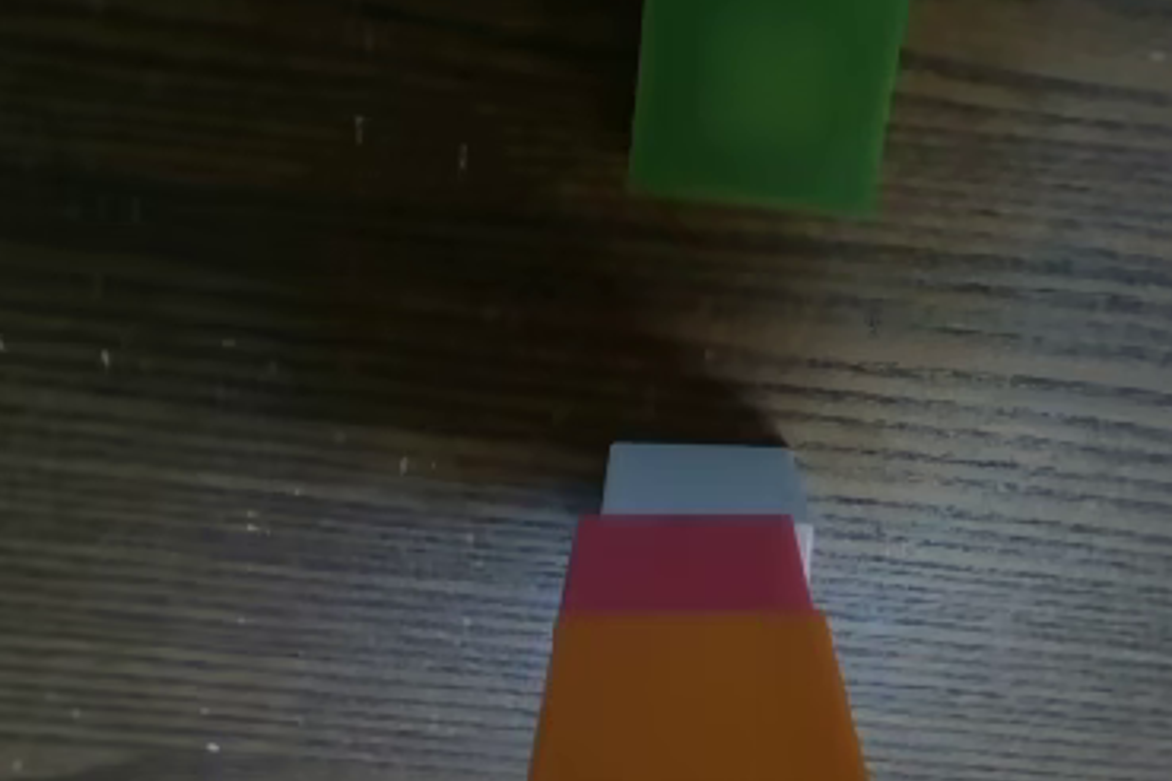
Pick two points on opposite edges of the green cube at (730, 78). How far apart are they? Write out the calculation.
Actual size ≈ 2.5 cm
Edge pixels: (640, 71), (890, 93)
Size in the image = √((890 − 640)² + (93 − 71)²) = 251 px
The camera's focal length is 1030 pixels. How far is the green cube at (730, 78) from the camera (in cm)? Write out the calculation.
Depth = focal length × actual size ÷ size in the image = 1030 × 2.5 ÷ 251 = 10.3 cm
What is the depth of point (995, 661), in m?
0.163
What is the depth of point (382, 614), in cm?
15.7
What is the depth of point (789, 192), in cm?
10.5
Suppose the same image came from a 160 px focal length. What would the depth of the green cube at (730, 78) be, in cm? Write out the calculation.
Depth = focal length × actual size ÷ size in the image = 160 × 2.5 ÷ 251 = 1.6 cm
